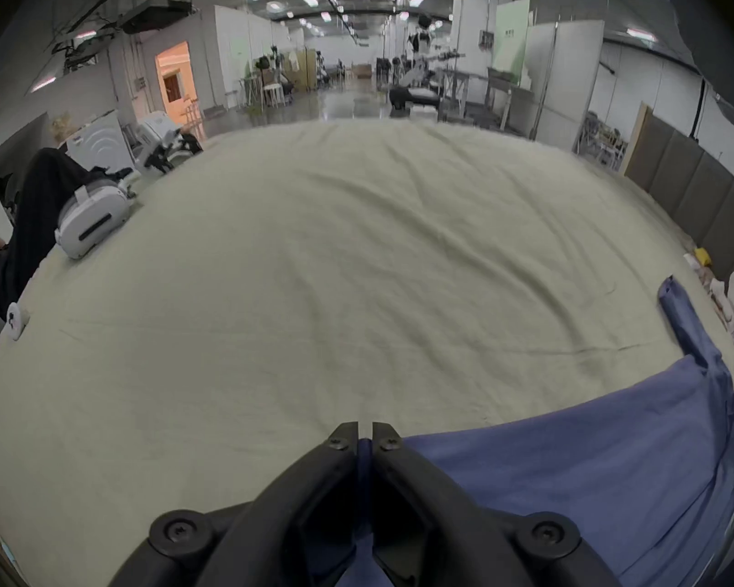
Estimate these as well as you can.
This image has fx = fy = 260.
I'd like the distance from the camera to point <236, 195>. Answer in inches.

14.6 inches.

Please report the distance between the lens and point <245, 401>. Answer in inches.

6.4 inches.

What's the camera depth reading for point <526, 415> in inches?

6.2 inches.

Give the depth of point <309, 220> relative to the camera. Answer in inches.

12.3 inches.

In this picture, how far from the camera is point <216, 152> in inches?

22.7 inches.

